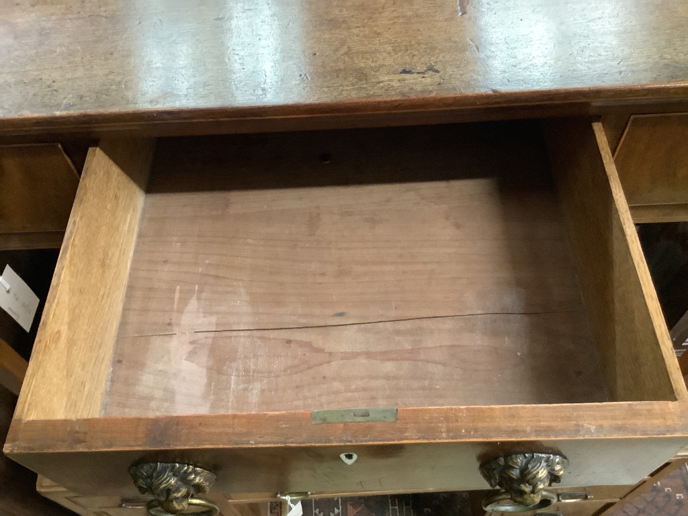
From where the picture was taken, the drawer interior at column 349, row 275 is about 0.734 m away.
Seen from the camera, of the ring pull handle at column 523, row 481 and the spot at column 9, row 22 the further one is the spot at column 9, row 22.
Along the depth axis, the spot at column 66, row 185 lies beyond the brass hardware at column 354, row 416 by 0.189 m.
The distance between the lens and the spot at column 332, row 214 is 0.780 m.
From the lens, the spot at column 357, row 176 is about 0.811 m away.
